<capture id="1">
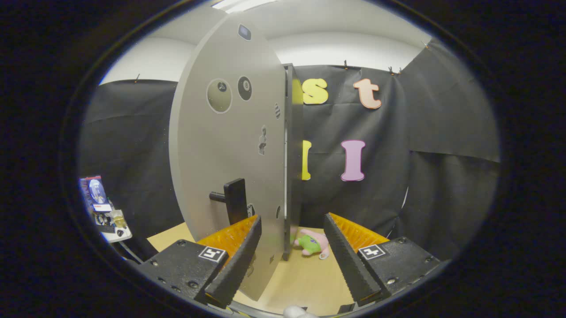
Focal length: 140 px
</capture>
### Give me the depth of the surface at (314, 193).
About 989 mm from the camera.

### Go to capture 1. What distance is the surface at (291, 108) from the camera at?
425 mm.

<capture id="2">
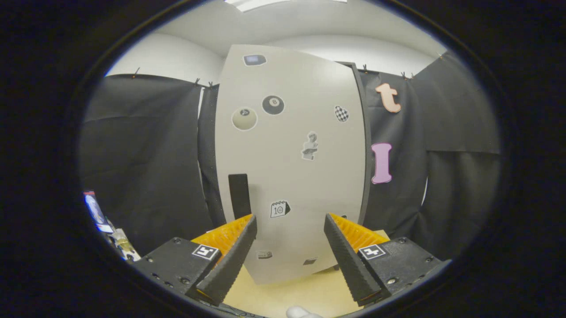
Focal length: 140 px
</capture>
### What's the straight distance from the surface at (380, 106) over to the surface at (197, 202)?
Best guess: 1604 mm.

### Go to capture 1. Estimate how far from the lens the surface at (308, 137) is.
The surface at (308, 137) sits about 946 mm away.

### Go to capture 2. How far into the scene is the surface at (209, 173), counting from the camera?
1022 mm, roughly.

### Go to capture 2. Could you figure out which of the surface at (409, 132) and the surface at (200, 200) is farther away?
The surface at (200, 200) is the farther one.

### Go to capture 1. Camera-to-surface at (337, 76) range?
Depth: 822 mm.

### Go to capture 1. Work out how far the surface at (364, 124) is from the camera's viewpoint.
Roughly 830 mm from the viewpoint.

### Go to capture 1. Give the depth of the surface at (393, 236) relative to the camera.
The surface at (393, 236) sits about 771 mm away.

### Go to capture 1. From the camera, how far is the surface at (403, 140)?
751 mm or so.

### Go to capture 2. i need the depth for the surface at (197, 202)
Approximately 966 mm.

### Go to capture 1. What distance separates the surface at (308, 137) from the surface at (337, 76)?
That's roughly 586 mm.

